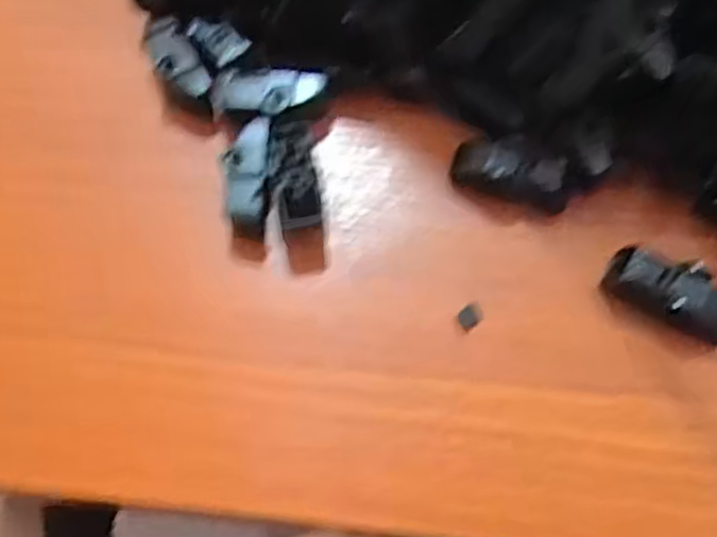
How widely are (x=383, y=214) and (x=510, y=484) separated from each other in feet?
0.362

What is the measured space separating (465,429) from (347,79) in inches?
5.74

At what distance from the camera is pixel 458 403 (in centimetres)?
28.0

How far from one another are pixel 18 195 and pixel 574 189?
229 millimetres

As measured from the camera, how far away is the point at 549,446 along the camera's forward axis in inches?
10.77

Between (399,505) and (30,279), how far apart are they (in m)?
0.172

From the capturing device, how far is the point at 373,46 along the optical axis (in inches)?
12.47

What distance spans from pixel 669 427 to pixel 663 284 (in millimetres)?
48

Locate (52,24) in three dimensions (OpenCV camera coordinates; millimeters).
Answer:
(-141, -113, 360)

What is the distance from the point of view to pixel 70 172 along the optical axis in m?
0.334

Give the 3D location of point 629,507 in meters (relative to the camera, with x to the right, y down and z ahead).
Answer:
(0.088, 0.078, 0.266)

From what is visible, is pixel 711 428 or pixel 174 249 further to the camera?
pixel 174 249

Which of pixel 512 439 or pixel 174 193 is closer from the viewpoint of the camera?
pixel 512 439

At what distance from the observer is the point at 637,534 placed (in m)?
0.262

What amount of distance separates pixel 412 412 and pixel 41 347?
14.5 cm

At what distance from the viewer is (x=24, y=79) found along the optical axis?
1.153ft

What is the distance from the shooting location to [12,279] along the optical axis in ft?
1.039

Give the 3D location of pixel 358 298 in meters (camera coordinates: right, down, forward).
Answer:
(0.000, 0.011, 0.300)

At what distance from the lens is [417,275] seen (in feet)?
0.988

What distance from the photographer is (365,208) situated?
31.4 centimetres

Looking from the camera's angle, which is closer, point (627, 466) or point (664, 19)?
point (627, 466)
